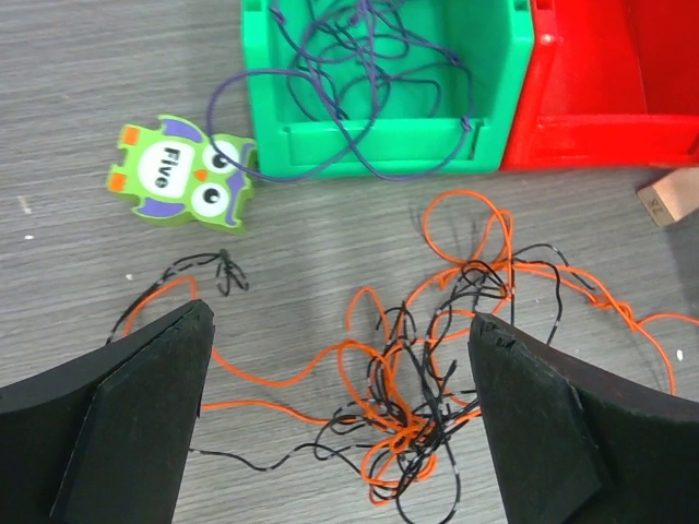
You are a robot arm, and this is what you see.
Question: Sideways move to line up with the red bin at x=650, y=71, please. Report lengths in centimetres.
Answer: Maybe 18 centimetres right.

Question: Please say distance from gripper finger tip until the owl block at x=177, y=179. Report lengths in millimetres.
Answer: The owl block at x=177, y=179 is 134 millimetres away.

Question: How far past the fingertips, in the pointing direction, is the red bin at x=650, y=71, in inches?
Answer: About 7 inches, forward only.

